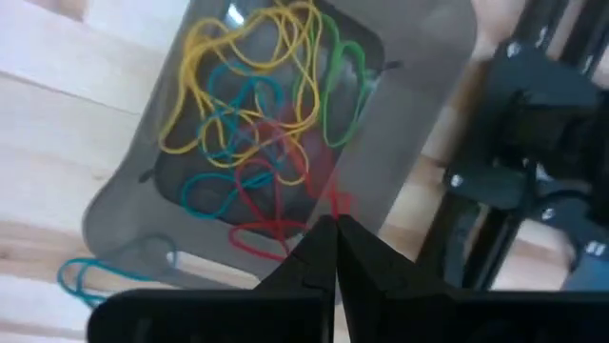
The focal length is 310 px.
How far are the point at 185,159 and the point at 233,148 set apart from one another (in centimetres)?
3.5

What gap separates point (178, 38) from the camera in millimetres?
203

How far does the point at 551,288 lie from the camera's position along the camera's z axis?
0.335 meters

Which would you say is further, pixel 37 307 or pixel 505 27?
pixel 505 27

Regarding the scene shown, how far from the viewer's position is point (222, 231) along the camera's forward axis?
24.0 centimetres

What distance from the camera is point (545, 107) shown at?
23.6 cm

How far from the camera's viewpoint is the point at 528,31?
0.801ft

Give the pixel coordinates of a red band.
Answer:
(335, 202)

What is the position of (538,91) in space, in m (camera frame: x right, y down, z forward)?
(0.186, -0.065, 0.245)

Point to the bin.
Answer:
(428, 87)

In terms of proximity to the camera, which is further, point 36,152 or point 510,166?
point 510,166

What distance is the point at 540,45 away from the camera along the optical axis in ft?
0.795

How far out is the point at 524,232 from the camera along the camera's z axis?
12.13 inches

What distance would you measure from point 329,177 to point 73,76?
0.187m

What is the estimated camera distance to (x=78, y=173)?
209 millimetres

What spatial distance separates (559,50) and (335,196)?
223 mm

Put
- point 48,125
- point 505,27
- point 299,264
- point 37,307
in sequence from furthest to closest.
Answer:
point 505,27
point 37,307
point 48,125
point 299,264

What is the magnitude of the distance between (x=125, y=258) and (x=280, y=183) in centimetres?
12.8

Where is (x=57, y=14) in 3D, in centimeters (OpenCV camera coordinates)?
(-15.1, -9.7, 18.6)
